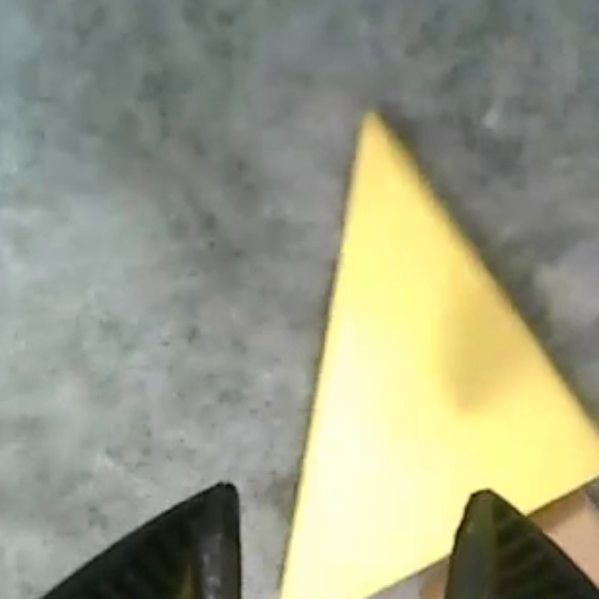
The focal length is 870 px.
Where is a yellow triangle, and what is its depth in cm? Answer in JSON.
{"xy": [442, 401], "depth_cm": 14.4}
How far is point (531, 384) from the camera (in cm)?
14.2
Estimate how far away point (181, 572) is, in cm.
10.6
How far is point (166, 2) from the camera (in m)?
0.122
